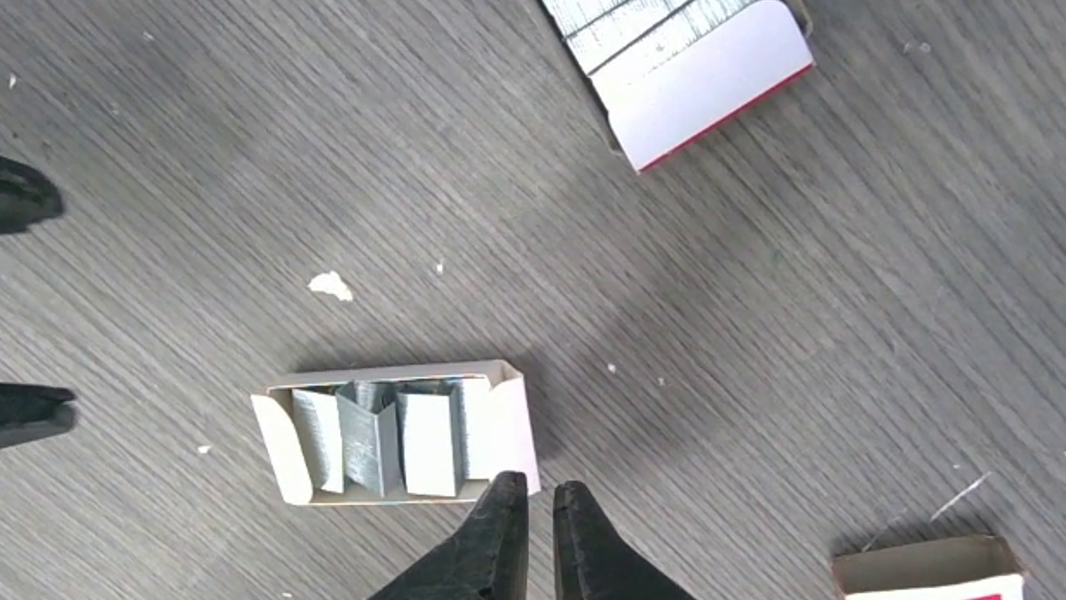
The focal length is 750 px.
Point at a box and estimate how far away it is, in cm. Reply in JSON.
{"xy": [493, 382], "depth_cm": 16.4}
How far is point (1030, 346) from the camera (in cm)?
15.4
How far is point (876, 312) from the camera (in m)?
0.157
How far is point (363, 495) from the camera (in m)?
0.179
